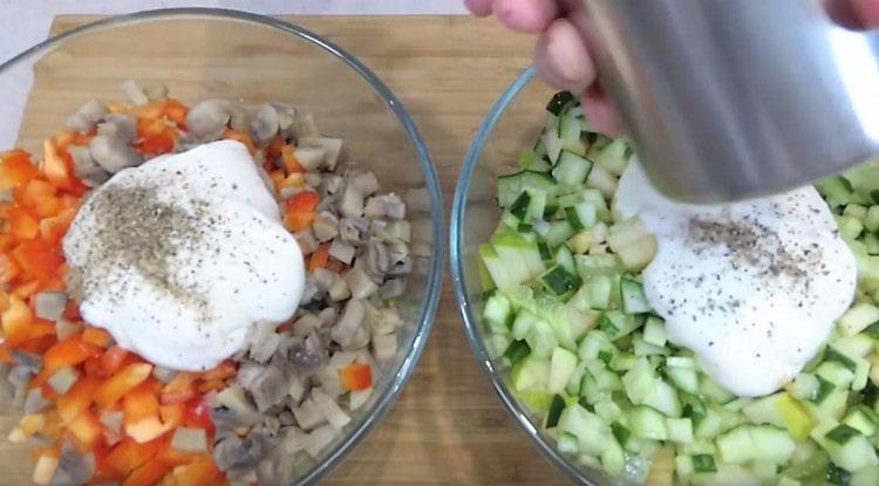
(1) Tell me how wide the white mayonnaise dollop at (744, 280) is.
Options: 3.9 inches | 7.9 inches
Solution: 3.9 inches
